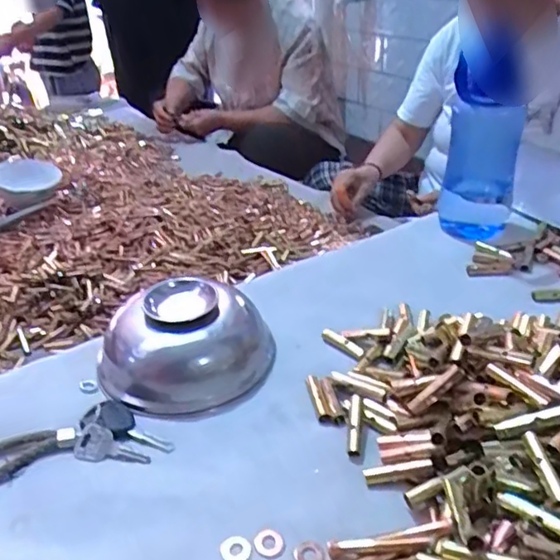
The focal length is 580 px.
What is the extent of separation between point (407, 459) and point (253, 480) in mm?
100

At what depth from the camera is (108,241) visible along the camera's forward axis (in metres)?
1.003

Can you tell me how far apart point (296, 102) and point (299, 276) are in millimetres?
1353

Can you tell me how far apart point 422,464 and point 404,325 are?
14.6cm

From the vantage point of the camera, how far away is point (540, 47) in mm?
1144

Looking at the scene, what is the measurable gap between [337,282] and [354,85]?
2.312 meters

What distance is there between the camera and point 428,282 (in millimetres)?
581

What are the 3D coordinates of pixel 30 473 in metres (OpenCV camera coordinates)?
(-0.163, 0.126, 0.380)

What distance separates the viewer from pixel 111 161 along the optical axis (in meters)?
1.460

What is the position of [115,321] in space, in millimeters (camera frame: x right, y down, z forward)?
(-137, 34, 483)

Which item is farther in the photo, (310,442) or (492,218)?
(492,218)

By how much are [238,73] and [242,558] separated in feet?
6.330

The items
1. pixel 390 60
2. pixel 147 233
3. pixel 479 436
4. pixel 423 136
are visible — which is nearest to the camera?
pixel 479 436

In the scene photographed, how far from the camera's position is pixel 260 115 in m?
1.865

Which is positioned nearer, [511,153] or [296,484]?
[296,484]

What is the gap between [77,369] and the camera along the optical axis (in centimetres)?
46.5

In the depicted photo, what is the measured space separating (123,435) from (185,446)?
44mm

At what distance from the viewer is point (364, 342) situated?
1.611 feet

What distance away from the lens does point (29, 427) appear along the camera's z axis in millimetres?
403

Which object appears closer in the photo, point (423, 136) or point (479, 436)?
point (479, 436)

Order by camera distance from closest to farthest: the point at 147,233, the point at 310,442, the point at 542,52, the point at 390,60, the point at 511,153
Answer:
the point at 310,442, the point at 511,153, the point at 147,233, the point at 542,52, the point at 390,60

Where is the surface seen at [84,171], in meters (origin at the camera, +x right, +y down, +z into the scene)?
(-0.481, -0.267, 1.426)

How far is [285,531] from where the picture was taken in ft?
1.126
